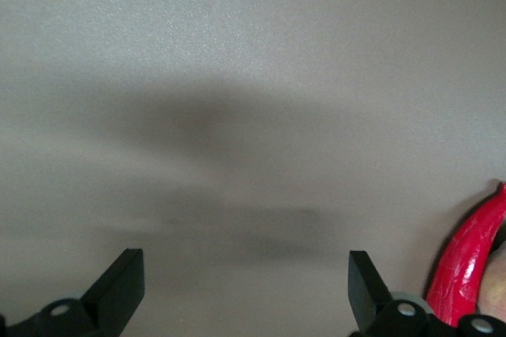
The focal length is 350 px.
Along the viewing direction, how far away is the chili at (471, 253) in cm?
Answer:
21.8 centimeters
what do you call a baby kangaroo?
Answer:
A joey
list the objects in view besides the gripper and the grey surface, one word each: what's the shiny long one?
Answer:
Chili
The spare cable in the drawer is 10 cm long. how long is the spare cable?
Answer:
10 cm
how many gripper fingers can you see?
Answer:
There are two gripper fingers.
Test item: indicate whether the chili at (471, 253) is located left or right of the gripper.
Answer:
right
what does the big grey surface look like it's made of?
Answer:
Smooth metal or painted panel
